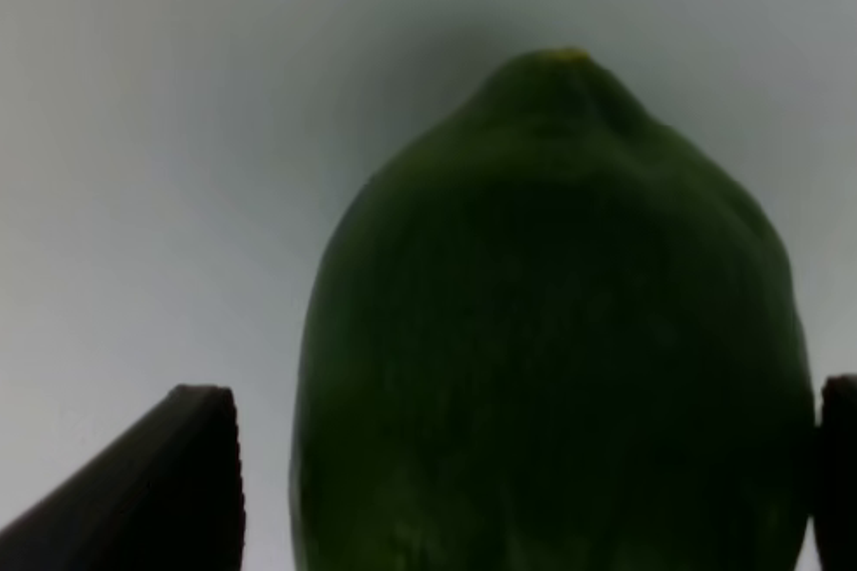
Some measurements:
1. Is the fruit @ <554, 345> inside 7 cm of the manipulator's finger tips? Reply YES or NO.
YES
